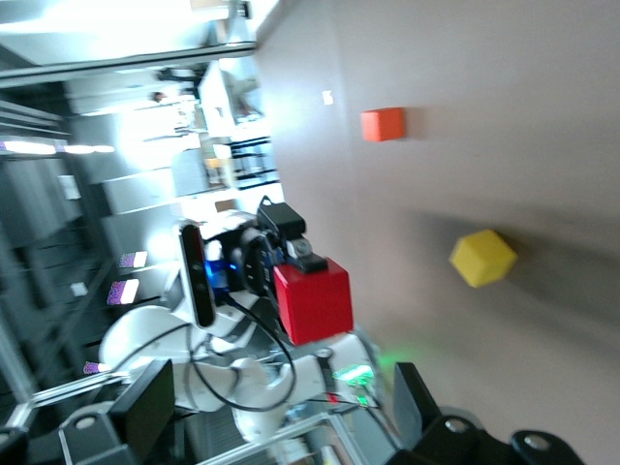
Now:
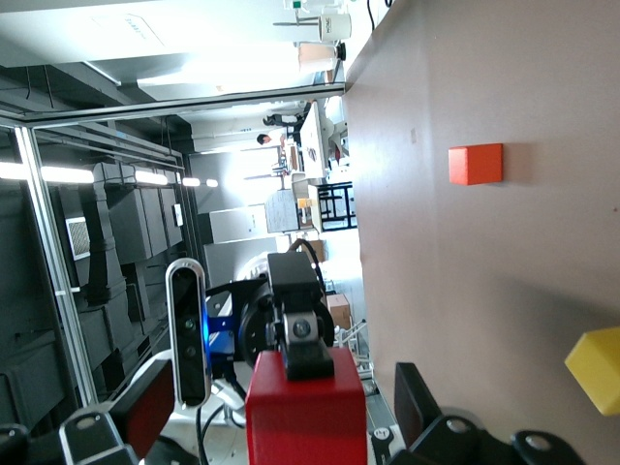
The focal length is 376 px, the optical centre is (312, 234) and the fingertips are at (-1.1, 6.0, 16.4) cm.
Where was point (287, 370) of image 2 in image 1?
[302, 268]
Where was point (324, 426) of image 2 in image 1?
[328, 294]
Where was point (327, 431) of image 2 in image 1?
[330, 296]
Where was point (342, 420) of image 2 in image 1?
[336, 290]
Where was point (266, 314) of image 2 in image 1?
[257, 250]
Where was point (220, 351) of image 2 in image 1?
[216, 286]
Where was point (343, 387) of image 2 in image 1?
[334, 272]
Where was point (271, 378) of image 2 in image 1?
[293, 274]
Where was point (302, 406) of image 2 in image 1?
[315, 285]
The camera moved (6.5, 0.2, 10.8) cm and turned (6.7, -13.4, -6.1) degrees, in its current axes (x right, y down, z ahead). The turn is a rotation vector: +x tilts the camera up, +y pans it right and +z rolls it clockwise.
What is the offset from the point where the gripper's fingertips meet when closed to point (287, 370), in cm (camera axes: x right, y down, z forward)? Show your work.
In image 1: (302, 268)
Lens distortion: small
Corrected for the turn = (302, 268) rotated by (-6.7, 13.4, 6.1) degrees = (385, 318)
Disparity in x = 385 - 287 = 98 px
Pixels from centre = 385 - 312 = 73 px
Depth = (focal length * move right - pixels from centre * move ahead) / disparity = (376 * 6.5 - 73 * 10.8) / 98 = (2444 - 788.4) / 98 = 1655.6 / 98 = 16.9 cm
Right of the camera = (x - centre x) * depth / focal length = (287 - 312) * 16.9 / 376 = -1.1 cm
Down from the camera = (y - centre y) * depth / focal length = (370 - 234) * 16.9 / 376 = 6.1 cm
Offset = (right, down, depth) - fingertips = (-1.1, 6.1, 16.9) - (-1.1, 6.0, 16.4) = (0.0, 0.1, 0.5) cm
Between the fingers? yes
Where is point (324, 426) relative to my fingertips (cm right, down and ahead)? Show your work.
In image 1: (328, 294)
Lens distortion: small
Corrected for the turn = (328, 294) rotated by (-6.7, 13.4, 6.1) degrees = (411, 350)
Disparity in x = 411 - 324 = 87 px
Pixels from centre = 411 - 312 = 99 px
Depth = (focal length * move right - pixels from centre * move ahead) / disparity = (376 * 6.5 - 99 * 10.8) / 87 = (2444 - 1069.2) / 87 = 1374.8 / 87 = 15.8 cm
Right of the camera = (x - centre x) * depth / focal length = (324 - 312) * 15.8 / 376 = 0.5 cm
Down from the camera = (y - centre y) * depth / focal length = (426 - 234) * 15.8 / 376 = 8.1 cm
Offset = (right, down, depth) - fingertips = (0.5, 8.1, 15.8) - (-1.1, 6.0, 16.4) = (1.6, 2.1, -0.6) cm
Between the fingers? no
